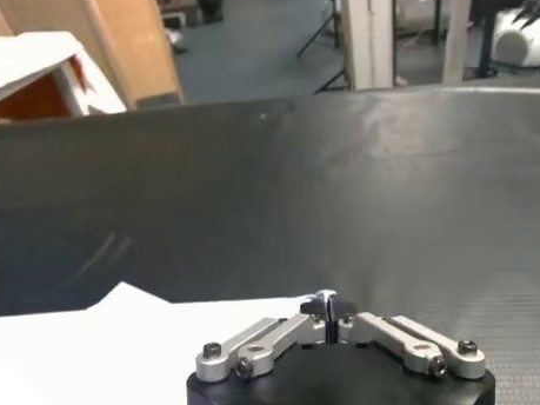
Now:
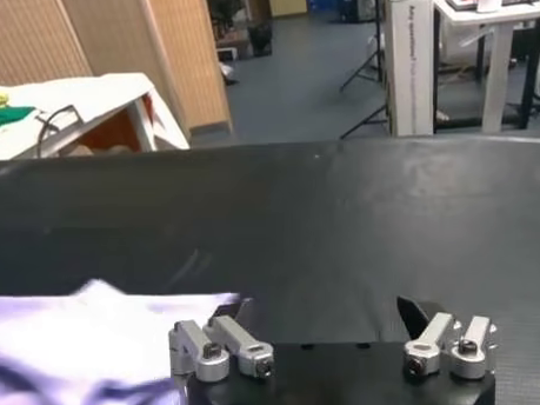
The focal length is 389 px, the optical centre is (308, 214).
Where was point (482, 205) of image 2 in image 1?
[456, 163]
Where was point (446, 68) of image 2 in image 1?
[404, 32]
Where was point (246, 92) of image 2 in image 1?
[198, 61]
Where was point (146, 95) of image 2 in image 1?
[74, 58]
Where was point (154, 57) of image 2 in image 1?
[87, 18]
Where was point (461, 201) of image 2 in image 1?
[431, 160]
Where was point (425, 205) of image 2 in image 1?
[390, 166]
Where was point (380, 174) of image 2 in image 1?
[337, 133]
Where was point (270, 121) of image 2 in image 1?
[223, 91]
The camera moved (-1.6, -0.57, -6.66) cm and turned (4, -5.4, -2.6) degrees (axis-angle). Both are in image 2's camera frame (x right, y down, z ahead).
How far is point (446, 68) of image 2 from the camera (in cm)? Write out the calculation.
Same point in image 1: (404, 32)
Lens distortion: small
With the camera's turn undone = (404, 32) rotated by (-4, 5.4, 2.6) degrees = (448, 65)
Disparity in y = 65 - 68 = -3 px, too small to triangulate
Depth by eye ≈ 318.8 cm
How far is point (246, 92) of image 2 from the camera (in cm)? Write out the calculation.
Same point in image 1: (198, 61)
Lens distortion: small
With the camera's turn undone = (198, 61) rotated by (-4, 5.4, 2.6) degrees = (245, 91)
Disparity in x = 245 - 246 = -1 px, too small to triangulate
Depth by eye ≈ 351.3 cm
